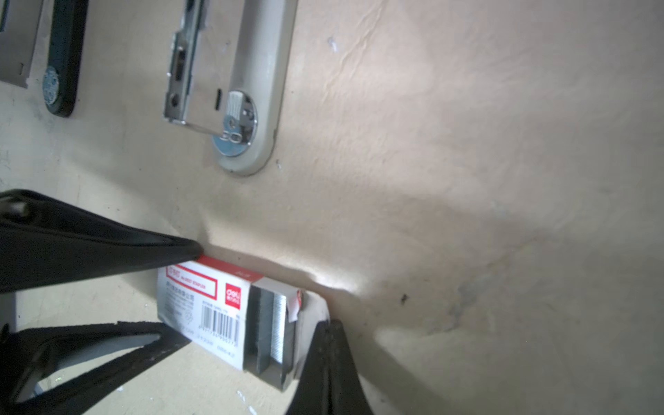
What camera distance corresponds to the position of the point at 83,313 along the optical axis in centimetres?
19.3

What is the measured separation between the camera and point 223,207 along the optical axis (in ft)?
0.41

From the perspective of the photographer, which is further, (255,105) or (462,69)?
(255,105)

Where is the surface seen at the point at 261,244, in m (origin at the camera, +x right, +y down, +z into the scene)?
(-0.033, 0.018, 0.115)

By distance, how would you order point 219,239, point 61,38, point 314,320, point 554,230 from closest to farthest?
point 554,230 → point 314,320 → point 219,239 → point 61,38

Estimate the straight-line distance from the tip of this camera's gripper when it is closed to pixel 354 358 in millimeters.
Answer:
15

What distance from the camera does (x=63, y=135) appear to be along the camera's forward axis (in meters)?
0.20

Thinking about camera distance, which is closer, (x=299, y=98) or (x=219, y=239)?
(x=299, y=98)

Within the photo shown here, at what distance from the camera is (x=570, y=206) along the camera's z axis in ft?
0.23

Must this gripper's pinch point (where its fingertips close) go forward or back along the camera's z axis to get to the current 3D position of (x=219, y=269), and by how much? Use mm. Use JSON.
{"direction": "forward", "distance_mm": 18}

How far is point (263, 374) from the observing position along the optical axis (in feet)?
0.32

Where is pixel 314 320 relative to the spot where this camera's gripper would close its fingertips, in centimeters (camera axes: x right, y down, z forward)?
(-0.5, -0.5, 0.4)

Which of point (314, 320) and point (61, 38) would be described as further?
point (61, 38)

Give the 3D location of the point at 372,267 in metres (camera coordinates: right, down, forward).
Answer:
(0.018, 0.024, 0.093)

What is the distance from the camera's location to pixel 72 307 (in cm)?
20.1

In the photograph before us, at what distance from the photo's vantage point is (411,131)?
8.6 cm

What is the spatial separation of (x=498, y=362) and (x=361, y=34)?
0.395 ft

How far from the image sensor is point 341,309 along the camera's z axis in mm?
99

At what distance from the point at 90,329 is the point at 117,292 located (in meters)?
0.06

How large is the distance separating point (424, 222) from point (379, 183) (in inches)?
0.84

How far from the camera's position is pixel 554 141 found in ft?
0.23

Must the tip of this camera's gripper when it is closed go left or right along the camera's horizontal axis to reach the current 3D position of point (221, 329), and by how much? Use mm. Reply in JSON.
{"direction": "left", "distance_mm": 48}

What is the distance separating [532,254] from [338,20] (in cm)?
10.7

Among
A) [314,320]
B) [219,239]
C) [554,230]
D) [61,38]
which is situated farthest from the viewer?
[61,38]

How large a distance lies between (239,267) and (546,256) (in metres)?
0.12

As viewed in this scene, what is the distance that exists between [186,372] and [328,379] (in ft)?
0.41

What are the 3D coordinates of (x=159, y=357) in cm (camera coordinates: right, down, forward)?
(-8.3, 7.1, 11.5)
